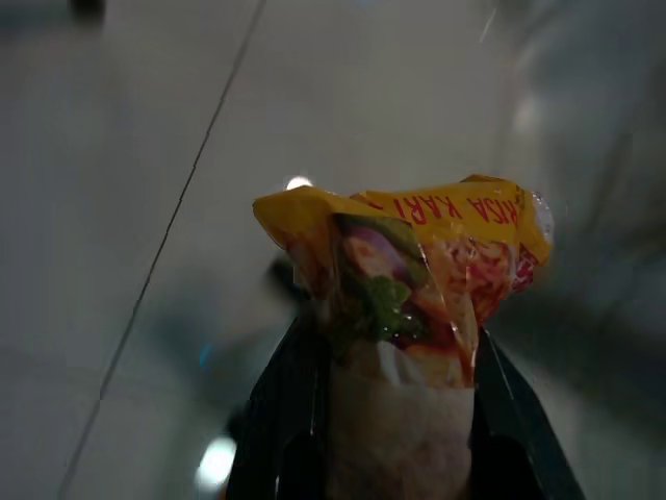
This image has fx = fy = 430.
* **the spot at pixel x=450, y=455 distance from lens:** 6.2cm
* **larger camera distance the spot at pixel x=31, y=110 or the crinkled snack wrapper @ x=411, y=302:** The spot at pixel x=31, y=110
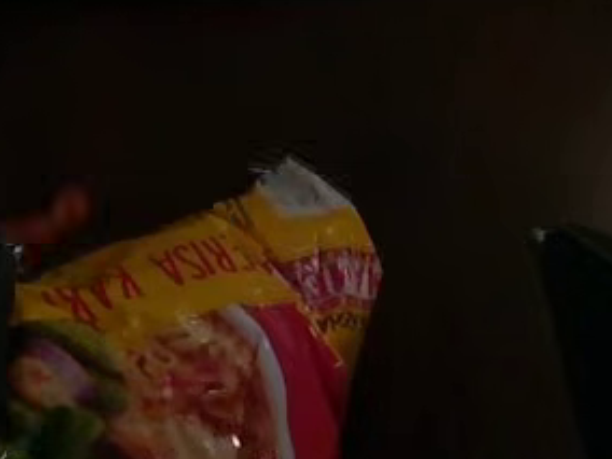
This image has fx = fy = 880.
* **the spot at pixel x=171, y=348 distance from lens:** 10.8cm
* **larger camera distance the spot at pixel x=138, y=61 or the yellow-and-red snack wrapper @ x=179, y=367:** The spot at pixel x=138, y=61
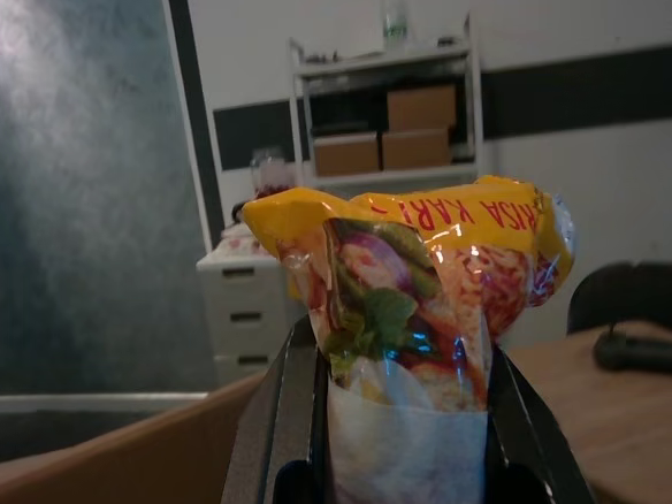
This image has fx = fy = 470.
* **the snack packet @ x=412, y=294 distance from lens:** 6.5cm
